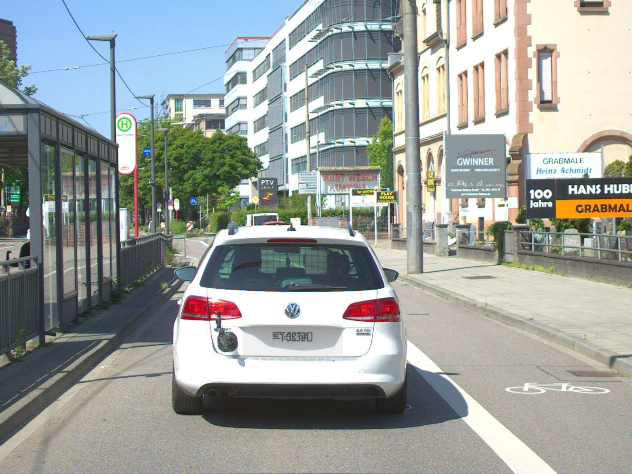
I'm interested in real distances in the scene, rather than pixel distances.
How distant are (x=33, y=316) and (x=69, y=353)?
53cm

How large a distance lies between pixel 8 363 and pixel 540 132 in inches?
1444

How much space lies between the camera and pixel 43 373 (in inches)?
482

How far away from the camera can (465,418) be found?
1026 centimetres

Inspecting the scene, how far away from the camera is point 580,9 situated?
4717 centimetres

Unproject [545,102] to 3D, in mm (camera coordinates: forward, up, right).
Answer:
(47148, 4659, 7968)

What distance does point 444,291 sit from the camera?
27.4 meters

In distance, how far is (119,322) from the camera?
17.9m

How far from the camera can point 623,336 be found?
16.1m

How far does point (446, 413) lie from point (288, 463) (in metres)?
2.43

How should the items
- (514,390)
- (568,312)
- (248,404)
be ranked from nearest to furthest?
(248,404), (514,390), (568,312)

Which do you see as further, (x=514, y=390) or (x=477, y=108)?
(x=477, y=108)

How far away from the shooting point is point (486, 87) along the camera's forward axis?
180ft

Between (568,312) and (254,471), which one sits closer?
(254,471)

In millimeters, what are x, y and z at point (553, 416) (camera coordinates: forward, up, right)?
(10471, -1376, 1835)

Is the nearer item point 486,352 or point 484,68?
point 486,352

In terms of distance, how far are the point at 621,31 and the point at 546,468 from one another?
137 ft

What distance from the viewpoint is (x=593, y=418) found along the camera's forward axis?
1037 cm

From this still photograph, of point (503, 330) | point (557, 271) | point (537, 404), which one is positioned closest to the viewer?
point (537, 404)

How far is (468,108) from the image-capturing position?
57577 mm

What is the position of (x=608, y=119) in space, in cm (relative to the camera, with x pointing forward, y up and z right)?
(4736, 408, 1019)

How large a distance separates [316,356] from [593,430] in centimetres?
227

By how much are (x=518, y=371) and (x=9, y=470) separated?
267 inches
